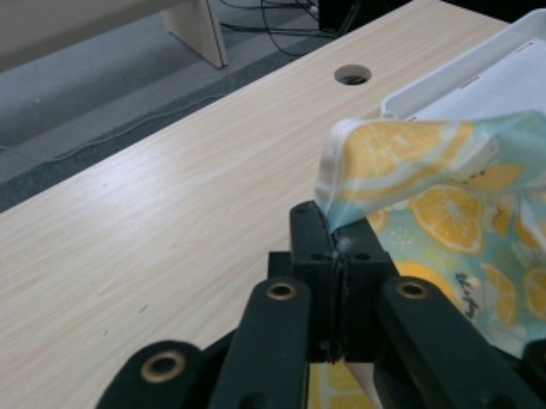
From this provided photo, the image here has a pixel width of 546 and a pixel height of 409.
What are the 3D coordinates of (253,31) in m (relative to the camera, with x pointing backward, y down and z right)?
(-2.071, -0.967, -0.106)

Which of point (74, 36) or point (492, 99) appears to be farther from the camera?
point (74, 36)

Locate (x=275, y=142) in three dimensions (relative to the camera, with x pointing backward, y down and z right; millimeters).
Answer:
(-433, -73, 4)

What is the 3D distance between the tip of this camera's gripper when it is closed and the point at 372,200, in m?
0.018

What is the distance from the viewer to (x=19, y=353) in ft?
1.047

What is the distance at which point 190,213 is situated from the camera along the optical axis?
1.260 ft

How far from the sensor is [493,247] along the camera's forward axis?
17.8cm

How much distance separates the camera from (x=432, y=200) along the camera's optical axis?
17.7cm

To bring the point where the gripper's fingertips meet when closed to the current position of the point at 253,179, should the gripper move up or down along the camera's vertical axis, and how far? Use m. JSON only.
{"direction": "up", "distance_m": 0.034}

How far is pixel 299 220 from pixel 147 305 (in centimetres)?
26.2

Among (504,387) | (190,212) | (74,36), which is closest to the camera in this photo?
(504,387)

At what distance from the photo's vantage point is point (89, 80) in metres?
2.008

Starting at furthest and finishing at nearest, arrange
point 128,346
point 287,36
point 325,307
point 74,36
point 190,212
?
point 287,36, point 74,36, point 190,212, point 128,346, point 325,307

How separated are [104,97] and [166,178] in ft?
5.567

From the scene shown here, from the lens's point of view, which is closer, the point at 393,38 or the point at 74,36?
the point at 393,38

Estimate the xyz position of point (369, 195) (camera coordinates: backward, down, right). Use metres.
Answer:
(-0.114, -0.003, 0.030)

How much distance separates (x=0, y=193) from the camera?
1.545 metres

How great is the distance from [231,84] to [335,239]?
71.50 inches

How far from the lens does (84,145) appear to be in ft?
5.453

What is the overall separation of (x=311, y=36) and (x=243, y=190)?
182.7 cm

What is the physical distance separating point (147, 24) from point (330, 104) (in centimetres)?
226.8

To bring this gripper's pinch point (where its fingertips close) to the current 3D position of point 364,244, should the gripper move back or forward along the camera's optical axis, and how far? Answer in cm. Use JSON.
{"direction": "back", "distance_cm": 2.5}

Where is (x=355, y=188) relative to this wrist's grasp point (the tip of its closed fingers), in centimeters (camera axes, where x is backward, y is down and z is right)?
(0.0, -1.2, 1.0)

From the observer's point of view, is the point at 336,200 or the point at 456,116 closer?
the point at 336,200

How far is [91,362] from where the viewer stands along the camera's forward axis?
30.4cm

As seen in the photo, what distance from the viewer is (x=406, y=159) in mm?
121

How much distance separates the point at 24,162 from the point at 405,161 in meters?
1.896
